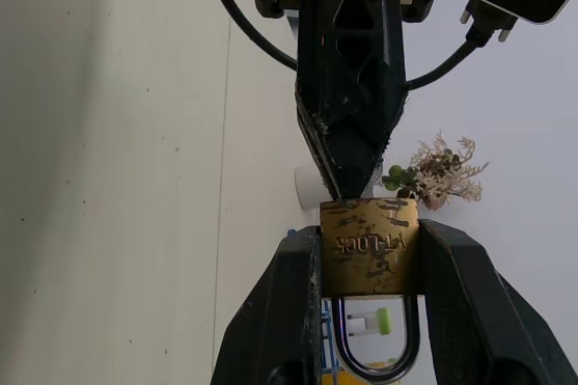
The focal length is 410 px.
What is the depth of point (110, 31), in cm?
24.2
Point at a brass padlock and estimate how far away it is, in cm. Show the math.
Position in the image: (369, 235)
Edge pixels: (368, 199), (371, 295)
Size in the image = sqrt((371 - 368)^2 + (295 - 199)^2) = 96 px
True size: about 2.2 cm
Depth = focal length * true size / size in the image = 410 * 2.2 / 96 = 9.4 cm
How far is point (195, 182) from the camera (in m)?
0.32
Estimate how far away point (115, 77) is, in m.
0.24
